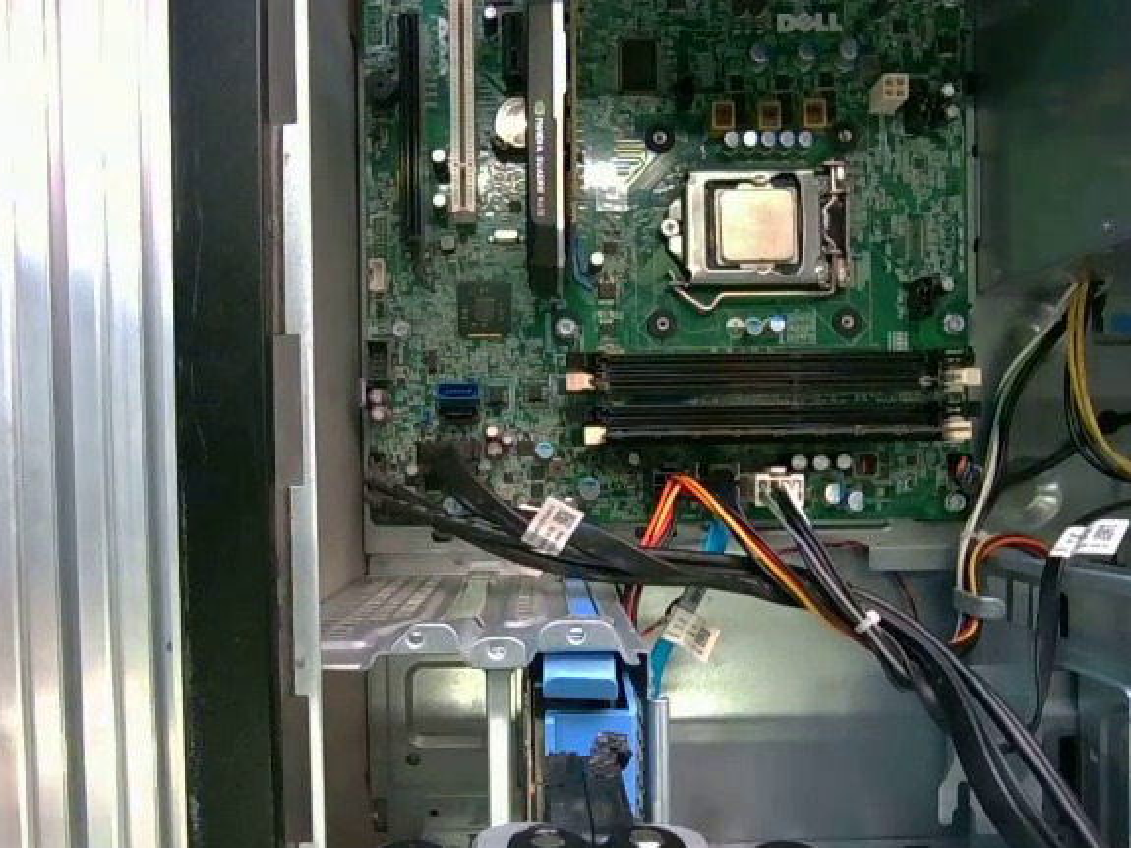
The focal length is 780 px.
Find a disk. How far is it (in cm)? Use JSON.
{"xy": [585, 677], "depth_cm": 17.0}
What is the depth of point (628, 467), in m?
0.31
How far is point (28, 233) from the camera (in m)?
0.33
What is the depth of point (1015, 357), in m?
0.32
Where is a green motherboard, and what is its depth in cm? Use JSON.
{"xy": [498, 294], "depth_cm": 31.0}
